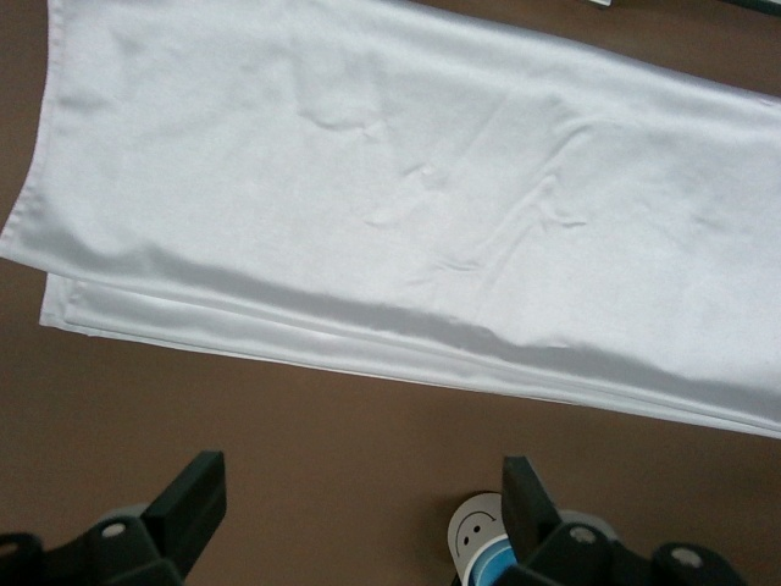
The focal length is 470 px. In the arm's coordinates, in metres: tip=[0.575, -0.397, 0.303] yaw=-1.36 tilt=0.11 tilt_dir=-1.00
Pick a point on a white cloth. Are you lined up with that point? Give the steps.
White cloth: pixel (397, 189)
Where the gripper would land: (352, 348)
Error right in the picture ≈ 0.046 m
Error up in the picture ≈ 0.153 m
Picture right, in the arm's axes = (cos(yaw), sin(yaw)) = (cos(-1.36), sin(-1.36)) = (0.209, -0.978)
Picture up, in the arm's axes = (-sin(yaw), cos(yaw)) = (0.978, 0.209)
Move = error right × picture right + error up × picture up = 0.046 × (0.209, -0.978) + 0.153 × (0.978, 0.209) = (0.159, -0.013) m
New position = tip + move = (0.575, -0.397) + (0.159, -0.013) = (0.734, -0.410) m
Distance to move = √(0.159² + (-0.013)²) = 0.160 m
Lined up (within 0.02 m)? 0.160 ≥ 0.02, so no
